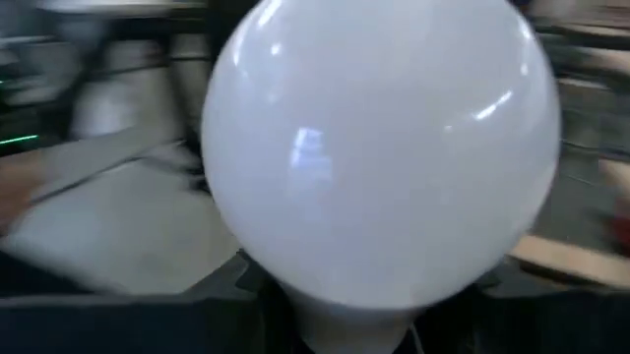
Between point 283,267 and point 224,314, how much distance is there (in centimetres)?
1.7

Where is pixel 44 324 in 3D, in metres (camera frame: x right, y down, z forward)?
(-0.029, 0.016, 0.034)

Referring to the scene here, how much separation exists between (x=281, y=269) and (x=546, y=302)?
0.137 ft

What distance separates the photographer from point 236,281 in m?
0.06

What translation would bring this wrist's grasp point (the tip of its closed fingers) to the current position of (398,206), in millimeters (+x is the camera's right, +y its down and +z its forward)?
(3, -14, -58)

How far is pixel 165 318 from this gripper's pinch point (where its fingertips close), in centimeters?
8.0

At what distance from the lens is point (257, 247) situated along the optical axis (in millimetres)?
60

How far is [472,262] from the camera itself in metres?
0.05

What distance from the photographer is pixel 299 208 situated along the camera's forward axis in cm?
5.4

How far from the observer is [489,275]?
2.50 inches

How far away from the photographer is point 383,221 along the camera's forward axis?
5.2cm

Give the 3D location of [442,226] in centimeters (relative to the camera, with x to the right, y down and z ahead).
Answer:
(2.1, 0.8, 5.2)

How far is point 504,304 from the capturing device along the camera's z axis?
0.05m

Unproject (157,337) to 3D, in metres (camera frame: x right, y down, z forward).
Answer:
(-0.018, 0.018, 0.035)

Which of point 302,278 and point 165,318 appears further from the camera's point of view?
point 302,278

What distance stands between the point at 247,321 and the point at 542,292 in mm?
51

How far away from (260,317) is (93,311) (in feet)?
0.10

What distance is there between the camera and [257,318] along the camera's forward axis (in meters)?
0.06

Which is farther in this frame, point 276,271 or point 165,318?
point 276,271

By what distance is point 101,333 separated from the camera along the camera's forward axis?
3.5 cm
